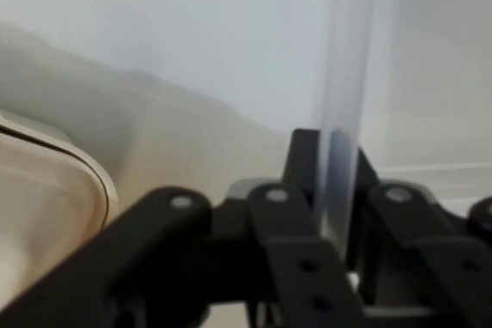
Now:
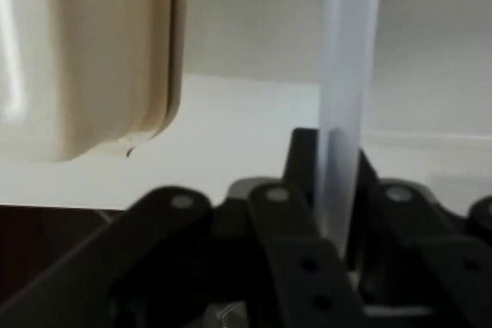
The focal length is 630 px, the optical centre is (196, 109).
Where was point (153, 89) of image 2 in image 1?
out of view
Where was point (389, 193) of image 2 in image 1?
on the gripper
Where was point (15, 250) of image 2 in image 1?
out of view
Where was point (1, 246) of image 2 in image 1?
out of view
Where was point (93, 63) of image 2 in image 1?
out of view
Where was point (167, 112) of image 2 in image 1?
out of view
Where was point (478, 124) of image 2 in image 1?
out of view
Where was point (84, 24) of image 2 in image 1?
out of view
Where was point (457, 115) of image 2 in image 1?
out of view
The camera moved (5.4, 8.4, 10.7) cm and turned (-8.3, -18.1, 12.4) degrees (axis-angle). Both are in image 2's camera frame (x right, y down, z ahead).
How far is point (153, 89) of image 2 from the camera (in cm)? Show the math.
Same point in image 1: out of view, so can't triangulate
Estimated depth: about 19.9 cm
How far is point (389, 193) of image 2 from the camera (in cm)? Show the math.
Same point in image 1: it moves with the camera, so can't triangulate
Estimated depth: about 13.6 cm
